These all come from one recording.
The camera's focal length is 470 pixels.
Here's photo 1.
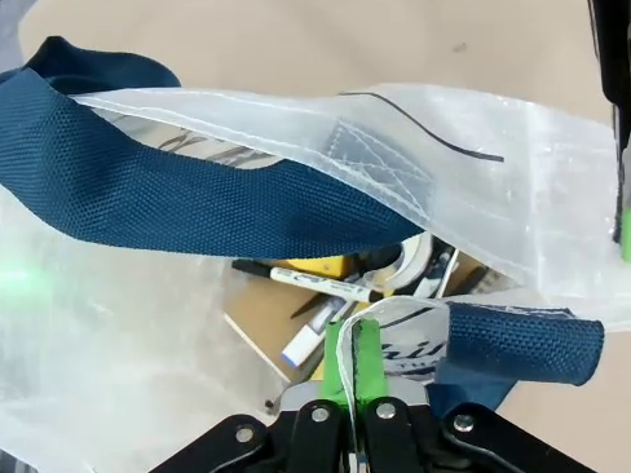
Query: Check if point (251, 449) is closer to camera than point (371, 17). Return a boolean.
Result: true
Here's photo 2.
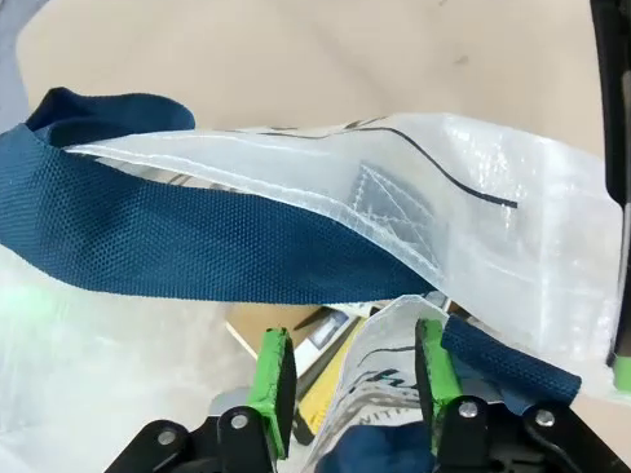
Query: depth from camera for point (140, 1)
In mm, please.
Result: 472 millimetres
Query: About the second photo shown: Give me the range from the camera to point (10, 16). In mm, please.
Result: 1636 millimetres
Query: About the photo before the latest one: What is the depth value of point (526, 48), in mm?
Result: 365 millimetres
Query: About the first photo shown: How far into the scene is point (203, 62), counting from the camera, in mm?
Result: 442 millimetres
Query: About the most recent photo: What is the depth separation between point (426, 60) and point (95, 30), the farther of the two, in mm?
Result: 93 millimetres
